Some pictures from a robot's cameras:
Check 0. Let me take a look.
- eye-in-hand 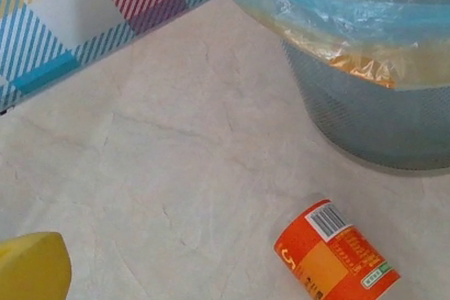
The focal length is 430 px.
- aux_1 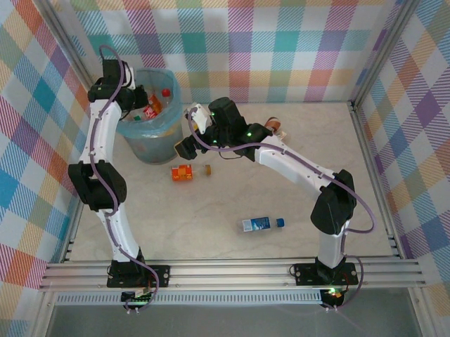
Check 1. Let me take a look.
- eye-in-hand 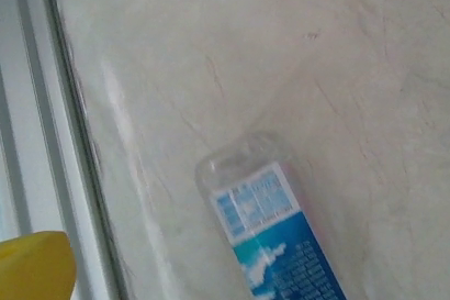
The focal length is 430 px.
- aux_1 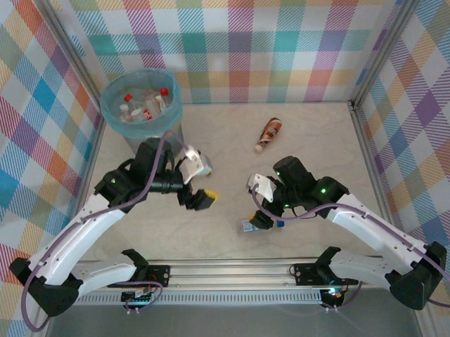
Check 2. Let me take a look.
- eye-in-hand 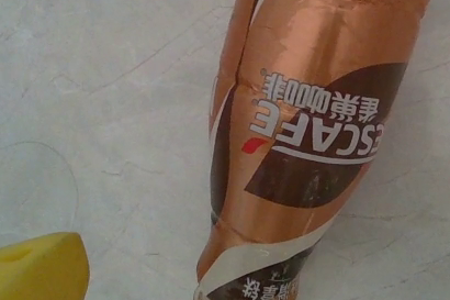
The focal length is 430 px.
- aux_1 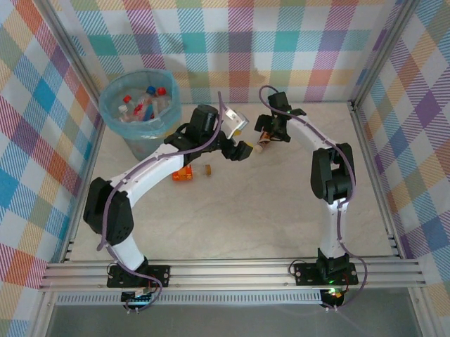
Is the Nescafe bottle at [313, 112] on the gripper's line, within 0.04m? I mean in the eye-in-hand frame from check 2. yes
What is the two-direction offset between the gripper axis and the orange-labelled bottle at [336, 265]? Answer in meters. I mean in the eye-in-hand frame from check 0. Move 0.04m to the right and 0.16m down to align with the orange-labelled bottle at [336, 265].
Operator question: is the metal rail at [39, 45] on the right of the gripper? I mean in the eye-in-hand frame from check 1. no
